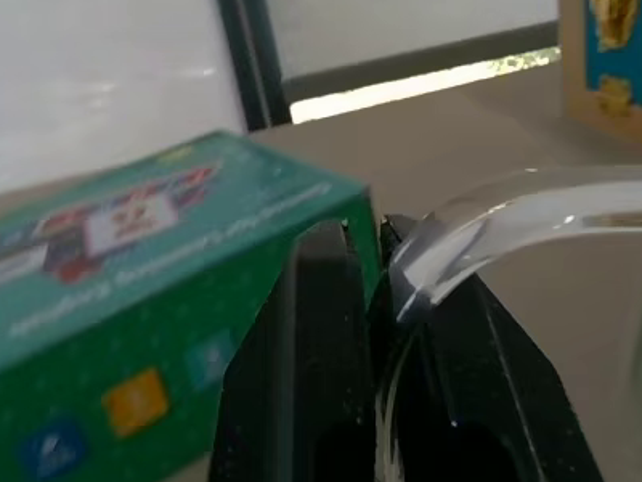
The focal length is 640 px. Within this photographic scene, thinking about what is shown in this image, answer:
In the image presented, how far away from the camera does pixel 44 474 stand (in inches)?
6.76

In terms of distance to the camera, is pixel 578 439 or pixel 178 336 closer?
pixel 578 439

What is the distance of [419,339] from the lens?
0.069 m

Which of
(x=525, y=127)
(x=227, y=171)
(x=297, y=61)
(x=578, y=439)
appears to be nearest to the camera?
(x=578, y=439)

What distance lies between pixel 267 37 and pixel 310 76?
0.065 meters

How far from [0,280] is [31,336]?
4.5cm

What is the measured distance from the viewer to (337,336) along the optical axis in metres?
0.067

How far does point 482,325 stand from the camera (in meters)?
0.070

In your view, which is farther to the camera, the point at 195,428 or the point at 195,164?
the point at 195,164

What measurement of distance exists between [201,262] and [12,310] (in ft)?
0.184

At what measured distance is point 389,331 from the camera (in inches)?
2.83

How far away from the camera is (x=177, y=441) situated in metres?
0.192

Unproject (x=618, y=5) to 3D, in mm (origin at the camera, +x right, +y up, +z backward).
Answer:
(164, 130, -341)

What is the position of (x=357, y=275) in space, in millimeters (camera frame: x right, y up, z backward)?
(4, -4, -73)

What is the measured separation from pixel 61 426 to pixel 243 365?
126 mm

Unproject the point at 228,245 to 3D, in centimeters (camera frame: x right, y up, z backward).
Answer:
(-2.8, -0.1, -18.9)

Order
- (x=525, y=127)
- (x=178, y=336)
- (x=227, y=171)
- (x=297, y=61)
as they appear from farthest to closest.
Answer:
(x=297, y=61)
(x=525, y=127)
(x=227, y=171)
(x=178, y=336)

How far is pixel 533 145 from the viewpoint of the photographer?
1.194 feet

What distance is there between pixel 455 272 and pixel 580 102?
354 mm

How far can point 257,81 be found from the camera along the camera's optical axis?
72.0 cm

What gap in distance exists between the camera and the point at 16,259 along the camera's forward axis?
0.213 m

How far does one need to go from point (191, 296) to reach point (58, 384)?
4.2 cm

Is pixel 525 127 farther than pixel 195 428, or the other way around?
pixel 525 127
